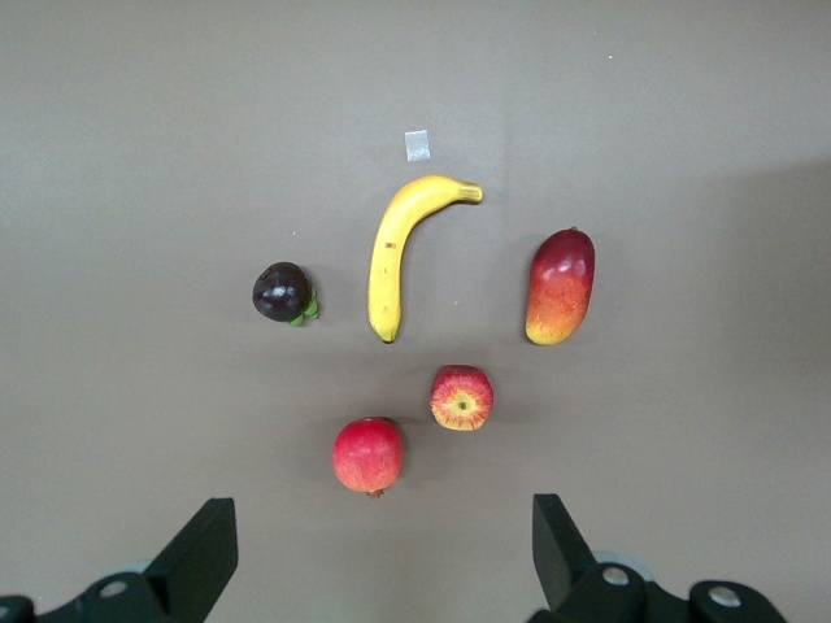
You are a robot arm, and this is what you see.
Input: If the photo is cropped starting at the upper edge, would the apple at (461, 396) be removed before the red-yellow mango at (558, 287)?
a. no
b. yes
Output: a
Input: Tracing a straight line with your finger from the red-yellow mango at (558, 287) toward the dark purple fruit at (282, 292), do you move right or left?
a. left
b. right
Output: a
Input: Which is horizontally closer to the left edge of the image, the red-yellow mango at (558, 287) or the banana at (396, 248)?
a. the banana
b. the red-yellow mango
Output: a
